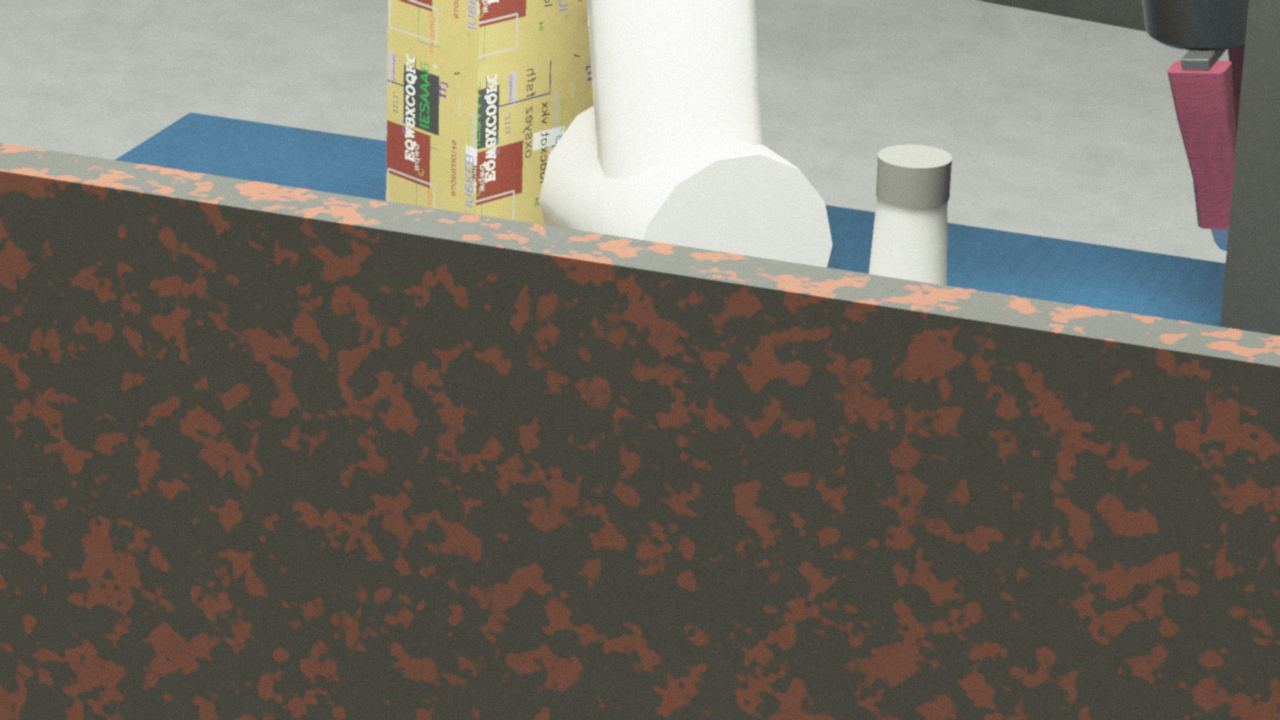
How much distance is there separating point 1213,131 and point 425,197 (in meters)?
0.383

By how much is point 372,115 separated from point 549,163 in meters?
2.546

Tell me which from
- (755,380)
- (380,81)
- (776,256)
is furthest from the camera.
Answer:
(380,81)

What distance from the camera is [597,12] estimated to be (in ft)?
5.988

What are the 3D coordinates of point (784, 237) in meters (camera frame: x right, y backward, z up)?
(0.066, -1.848, 0.056)

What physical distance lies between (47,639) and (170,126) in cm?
133.0

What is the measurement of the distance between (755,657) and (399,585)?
9.6 centimetres

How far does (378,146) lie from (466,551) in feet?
4.442

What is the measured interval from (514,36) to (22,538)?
34.08 inches

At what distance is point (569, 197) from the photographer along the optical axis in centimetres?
188.3

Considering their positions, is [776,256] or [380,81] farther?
[380,81]

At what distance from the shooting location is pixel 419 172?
194.0 centimetres

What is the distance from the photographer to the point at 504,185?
192.6 cm

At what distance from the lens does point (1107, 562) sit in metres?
0.961

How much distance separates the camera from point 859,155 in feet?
14.286

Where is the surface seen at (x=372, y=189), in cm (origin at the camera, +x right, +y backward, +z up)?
(-15.1, -228.7, 9.6)

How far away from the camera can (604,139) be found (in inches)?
72.86

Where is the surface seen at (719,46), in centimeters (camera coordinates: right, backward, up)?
(3.6, -181.8, 14.1)

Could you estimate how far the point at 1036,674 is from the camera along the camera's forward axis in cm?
97.7

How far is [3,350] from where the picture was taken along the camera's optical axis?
3.440ft

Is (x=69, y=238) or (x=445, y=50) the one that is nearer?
(x=69, y=238)

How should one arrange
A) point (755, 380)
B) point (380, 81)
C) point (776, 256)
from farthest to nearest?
1. point (380, 81)
2. point (776, 256)
3. point (755, 380)
